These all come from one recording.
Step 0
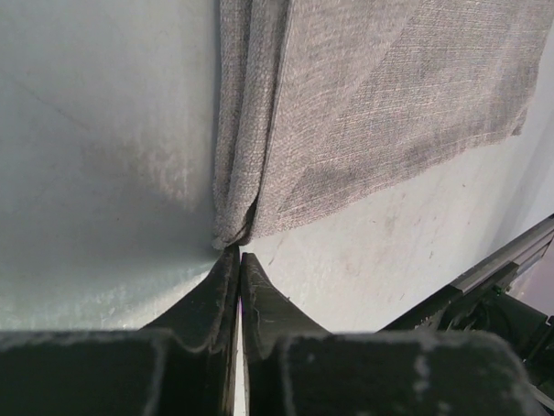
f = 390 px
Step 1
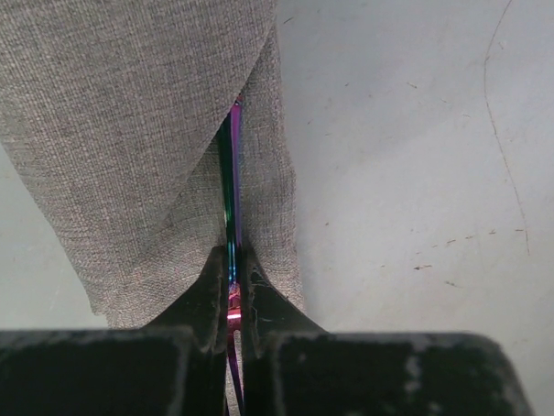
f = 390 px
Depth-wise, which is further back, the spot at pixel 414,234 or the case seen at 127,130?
spot at pixel 414,234
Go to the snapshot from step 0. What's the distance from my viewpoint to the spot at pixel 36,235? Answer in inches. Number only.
3.8
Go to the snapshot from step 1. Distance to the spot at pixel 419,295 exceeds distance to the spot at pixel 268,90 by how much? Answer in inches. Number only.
4.7
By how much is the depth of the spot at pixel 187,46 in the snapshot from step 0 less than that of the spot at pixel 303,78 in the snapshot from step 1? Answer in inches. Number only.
1.6
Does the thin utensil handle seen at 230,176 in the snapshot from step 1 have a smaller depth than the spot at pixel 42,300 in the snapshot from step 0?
no
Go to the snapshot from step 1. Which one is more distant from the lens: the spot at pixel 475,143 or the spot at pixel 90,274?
spot at pixel 475,143
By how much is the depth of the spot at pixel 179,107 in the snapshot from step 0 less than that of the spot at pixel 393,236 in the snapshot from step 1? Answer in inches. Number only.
3.7
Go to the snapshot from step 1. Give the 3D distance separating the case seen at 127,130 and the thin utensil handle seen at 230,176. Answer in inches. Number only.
1.4
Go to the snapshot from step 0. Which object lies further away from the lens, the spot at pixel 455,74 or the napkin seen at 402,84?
spot at pixel 455,74
